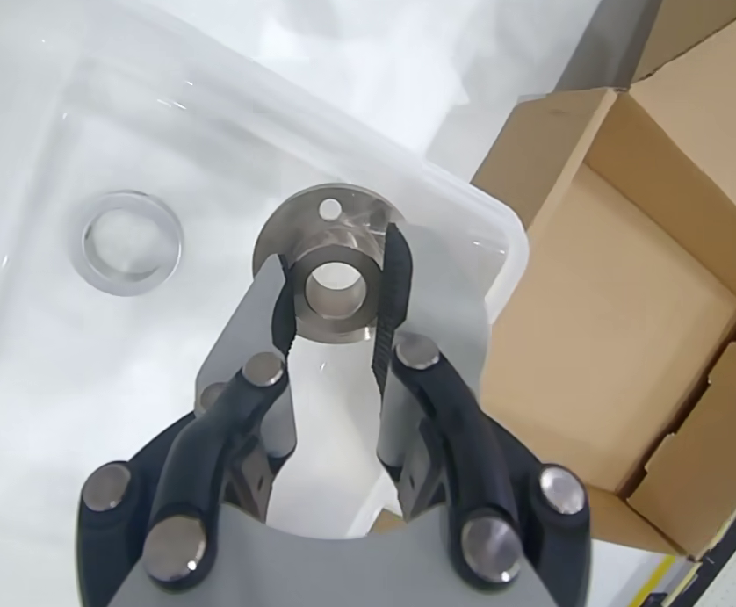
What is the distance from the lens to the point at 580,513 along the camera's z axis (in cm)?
6.8

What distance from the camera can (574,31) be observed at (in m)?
0.236

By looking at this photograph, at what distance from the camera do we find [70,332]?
0.708ft

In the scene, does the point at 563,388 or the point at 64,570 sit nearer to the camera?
the point at 64,570

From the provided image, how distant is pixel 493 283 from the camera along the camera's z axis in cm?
15.9

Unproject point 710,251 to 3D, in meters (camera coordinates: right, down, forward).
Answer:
(0.244, -0.034, 0.300)

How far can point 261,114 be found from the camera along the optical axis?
20.3 centimetres

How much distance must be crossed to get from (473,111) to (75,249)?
227 millimetres

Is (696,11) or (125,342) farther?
(125,342)

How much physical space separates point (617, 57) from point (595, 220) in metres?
0.108

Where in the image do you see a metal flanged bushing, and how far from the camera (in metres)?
(316, 223), 0.122 metres

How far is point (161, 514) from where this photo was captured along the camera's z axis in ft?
0.208

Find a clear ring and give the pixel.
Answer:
(130, 246)

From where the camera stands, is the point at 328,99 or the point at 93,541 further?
the point at 328,99

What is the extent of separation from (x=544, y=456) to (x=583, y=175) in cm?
21.9

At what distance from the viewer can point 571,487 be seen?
0.233ft

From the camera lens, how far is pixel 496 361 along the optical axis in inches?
12.14

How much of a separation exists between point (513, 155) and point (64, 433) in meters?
0.287

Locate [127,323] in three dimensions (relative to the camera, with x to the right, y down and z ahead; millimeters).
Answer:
(-129, 13, 223)

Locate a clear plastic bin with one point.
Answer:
[152, 19]
